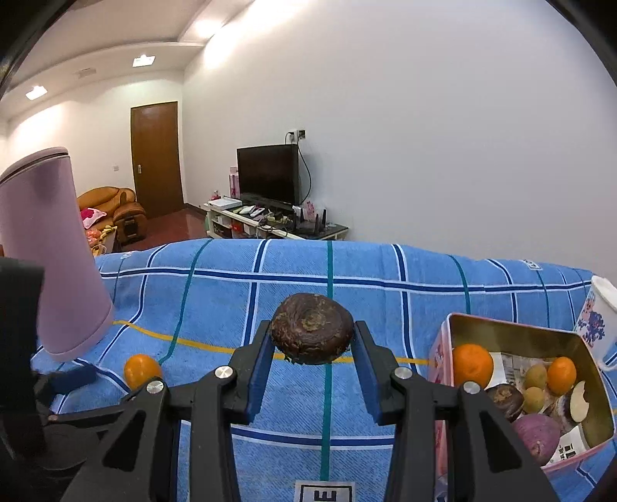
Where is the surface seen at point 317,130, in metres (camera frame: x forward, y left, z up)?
(1.447, -0.040, 0.932)

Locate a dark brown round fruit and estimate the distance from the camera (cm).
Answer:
[311,328], 10.6 cm

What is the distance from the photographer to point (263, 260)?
0.839 feet

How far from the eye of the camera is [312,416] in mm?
151

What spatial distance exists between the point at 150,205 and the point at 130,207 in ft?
3.558

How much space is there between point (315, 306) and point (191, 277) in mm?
191

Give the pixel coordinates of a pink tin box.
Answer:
(513, 328)

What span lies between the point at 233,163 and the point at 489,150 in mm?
2366

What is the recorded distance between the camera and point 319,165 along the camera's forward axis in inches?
60.70

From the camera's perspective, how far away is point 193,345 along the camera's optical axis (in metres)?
0.205

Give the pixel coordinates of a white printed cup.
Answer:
(597, 320)

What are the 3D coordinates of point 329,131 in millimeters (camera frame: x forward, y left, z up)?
(1384, -120, 884)

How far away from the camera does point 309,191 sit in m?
1.693

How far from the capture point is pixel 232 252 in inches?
10.44

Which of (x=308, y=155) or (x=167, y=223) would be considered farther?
(x=167, y=223)

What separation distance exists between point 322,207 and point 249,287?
1484 millimetres

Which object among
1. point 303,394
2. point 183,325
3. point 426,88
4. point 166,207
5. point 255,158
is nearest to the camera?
point 303,394

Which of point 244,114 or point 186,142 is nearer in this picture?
point 244,114

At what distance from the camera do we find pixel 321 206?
1.650m

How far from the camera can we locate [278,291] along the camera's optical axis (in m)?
0.237

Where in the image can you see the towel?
(385, 293)
